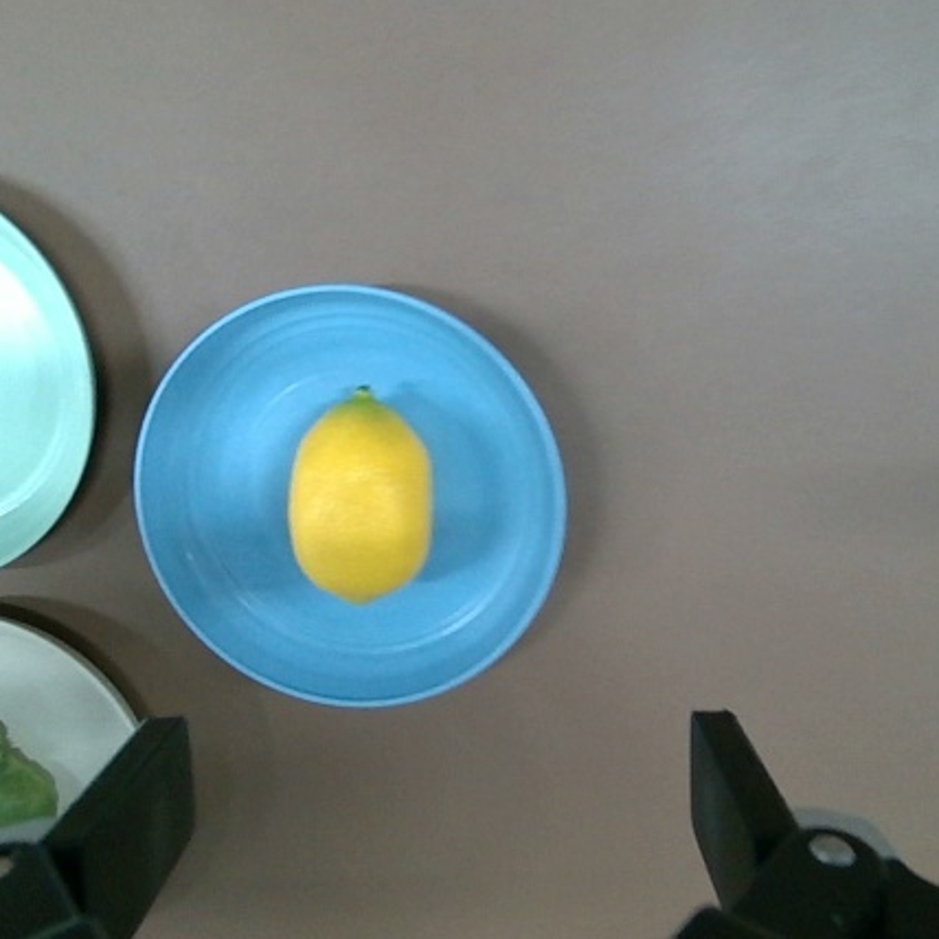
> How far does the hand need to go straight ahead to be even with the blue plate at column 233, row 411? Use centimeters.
23 centimeters
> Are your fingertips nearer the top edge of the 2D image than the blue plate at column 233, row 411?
No
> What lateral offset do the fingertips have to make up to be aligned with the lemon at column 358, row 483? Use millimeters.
43 millimeters to the left
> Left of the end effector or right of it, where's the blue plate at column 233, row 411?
Left
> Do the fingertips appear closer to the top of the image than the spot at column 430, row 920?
Yes
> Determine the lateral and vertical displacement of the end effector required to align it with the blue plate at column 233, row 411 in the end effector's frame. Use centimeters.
11 centimeters to the left / 4 centimeters up
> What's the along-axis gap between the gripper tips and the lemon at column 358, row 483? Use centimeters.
18 centimeters
